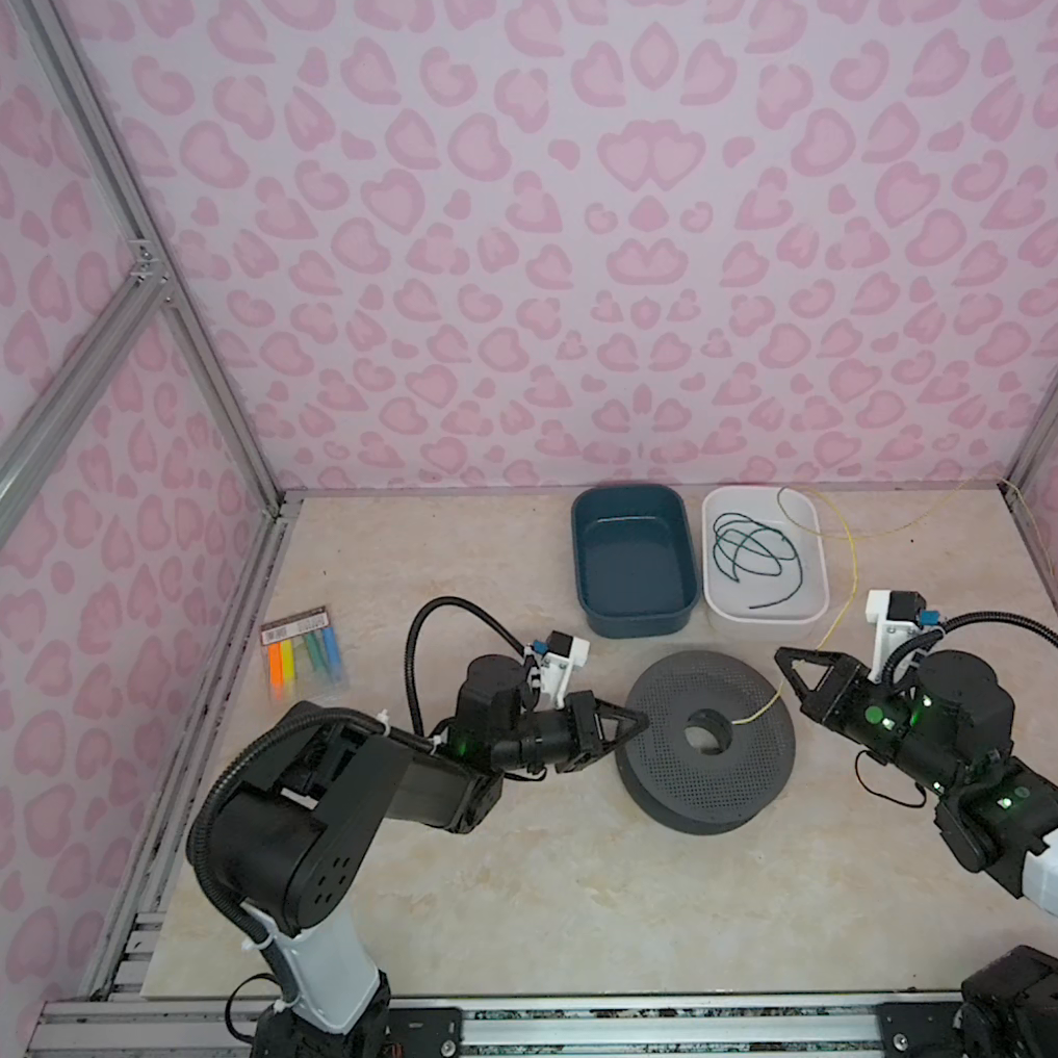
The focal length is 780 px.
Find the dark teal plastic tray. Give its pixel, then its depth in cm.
(633, 541), 117.4 cm
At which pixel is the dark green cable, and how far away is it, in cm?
(713, 531), 113.3 cm
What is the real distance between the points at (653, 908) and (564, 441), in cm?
67.4
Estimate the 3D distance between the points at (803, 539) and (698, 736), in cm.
36.6
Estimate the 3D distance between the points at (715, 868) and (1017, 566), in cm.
66.6
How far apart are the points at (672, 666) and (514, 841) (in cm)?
26.8
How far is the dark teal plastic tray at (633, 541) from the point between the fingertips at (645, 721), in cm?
36.3
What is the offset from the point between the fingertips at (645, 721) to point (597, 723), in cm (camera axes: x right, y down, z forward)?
-5.4, -0.5, -3.4
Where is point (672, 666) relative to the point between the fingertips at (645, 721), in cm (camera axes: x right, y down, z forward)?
3.4, -5.7, 3.8
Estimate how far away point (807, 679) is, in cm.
101.7
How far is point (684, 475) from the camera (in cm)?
125.5
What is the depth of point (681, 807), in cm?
84.0
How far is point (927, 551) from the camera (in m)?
1.158
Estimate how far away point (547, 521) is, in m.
1.197
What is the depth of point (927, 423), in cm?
117.7
